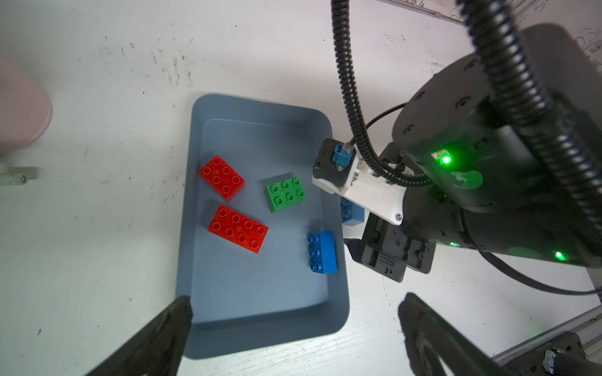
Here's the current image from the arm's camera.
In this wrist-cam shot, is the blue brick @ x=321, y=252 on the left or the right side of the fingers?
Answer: right
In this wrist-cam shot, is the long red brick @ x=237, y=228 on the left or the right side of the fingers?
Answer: left
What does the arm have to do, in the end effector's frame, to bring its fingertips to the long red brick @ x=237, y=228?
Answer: left: 7.1 cm, down: 6.7 cm and forward: 13.9 cm
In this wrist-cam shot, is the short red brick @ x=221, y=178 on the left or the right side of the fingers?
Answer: left
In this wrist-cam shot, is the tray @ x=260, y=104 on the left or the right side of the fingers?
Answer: left
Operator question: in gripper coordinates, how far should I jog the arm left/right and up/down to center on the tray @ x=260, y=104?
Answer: left: 5.1 cm and up: 4.9 cm
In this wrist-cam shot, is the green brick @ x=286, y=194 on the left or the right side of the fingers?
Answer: left
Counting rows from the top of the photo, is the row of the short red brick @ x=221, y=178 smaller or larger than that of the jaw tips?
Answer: smaller
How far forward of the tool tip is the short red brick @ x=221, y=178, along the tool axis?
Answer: 17.4 cm
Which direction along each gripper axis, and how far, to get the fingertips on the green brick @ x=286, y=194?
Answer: left: 1.5 cm, down: 4.7 cm and forward: 17.9 cm
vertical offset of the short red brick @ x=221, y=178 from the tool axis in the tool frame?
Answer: down: 2.3 cm
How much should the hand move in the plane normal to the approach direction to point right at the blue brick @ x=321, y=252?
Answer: right: 3.0 cm and down: 10.1 cm
